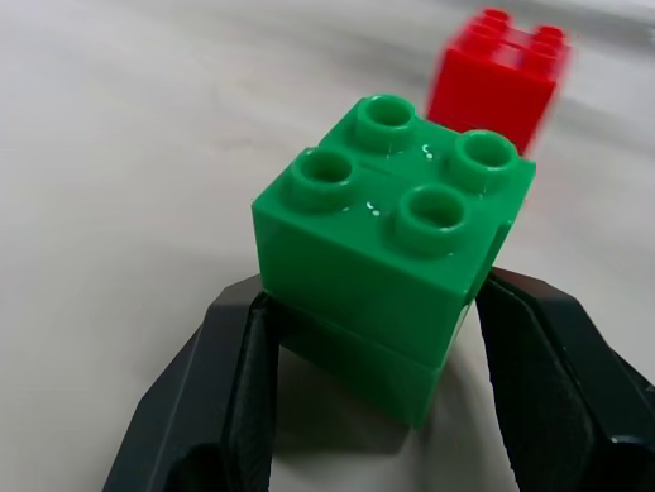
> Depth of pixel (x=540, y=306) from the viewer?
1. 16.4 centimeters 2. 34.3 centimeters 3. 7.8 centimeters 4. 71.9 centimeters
3.
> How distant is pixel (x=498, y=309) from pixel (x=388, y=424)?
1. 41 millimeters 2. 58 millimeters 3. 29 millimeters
3.
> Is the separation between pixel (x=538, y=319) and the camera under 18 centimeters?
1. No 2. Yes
2.
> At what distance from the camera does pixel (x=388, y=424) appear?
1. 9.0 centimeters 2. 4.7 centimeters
1.
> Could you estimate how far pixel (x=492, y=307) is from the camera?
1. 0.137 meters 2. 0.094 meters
2.
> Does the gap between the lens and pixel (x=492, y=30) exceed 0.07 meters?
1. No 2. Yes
2.
